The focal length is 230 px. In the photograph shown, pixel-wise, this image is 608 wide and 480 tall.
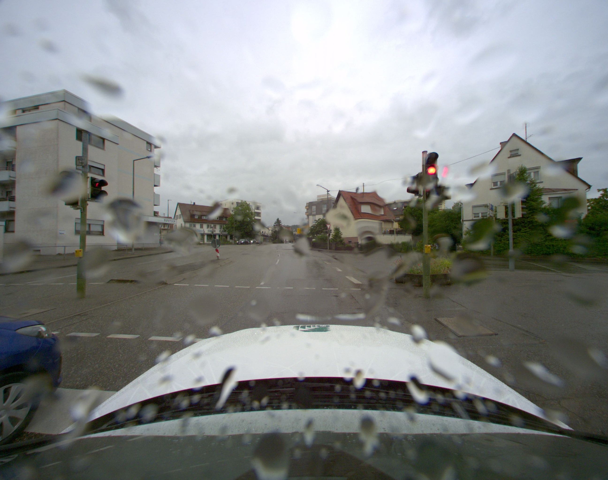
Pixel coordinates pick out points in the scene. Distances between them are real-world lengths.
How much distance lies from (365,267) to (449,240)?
24036 millimetres

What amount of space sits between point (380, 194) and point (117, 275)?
123 feet

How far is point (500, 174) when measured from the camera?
2172 centimetres

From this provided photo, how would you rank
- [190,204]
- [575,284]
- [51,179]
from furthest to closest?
1. [190,204]
2. [51,179]
3. [575,284]

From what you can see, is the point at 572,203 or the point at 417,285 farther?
the point at 572,203

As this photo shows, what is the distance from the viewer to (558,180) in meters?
19.1

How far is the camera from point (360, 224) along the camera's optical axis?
3274cm

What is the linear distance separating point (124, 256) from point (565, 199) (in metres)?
37.1

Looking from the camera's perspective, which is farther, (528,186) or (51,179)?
(51,179)

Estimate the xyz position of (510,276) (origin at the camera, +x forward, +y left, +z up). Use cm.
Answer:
(768, -682, -127)

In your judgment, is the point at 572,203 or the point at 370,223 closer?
the point at 572,203

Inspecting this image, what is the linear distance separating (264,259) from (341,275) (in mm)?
8067

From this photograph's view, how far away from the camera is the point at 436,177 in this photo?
526cm

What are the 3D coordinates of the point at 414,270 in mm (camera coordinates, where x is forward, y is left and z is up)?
(6980, -3247, -974)

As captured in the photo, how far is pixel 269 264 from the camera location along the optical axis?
13455 millimetres

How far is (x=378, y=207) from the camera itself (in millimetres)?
35361

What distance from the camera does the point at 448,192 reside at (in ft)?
17.2

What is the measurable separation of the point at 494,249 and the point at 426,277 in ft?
59.7

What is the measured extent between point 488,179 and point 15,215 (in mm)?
45770

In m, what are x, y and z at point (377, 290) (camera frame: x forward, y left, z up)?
(6.68, -2.04, -1.50)

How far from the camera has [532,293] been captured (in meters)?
5.34

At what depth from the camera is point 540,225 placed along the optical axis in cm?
1792

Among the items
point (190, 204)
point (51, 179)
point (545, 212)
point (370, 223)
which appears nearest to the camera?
point (545, 212)
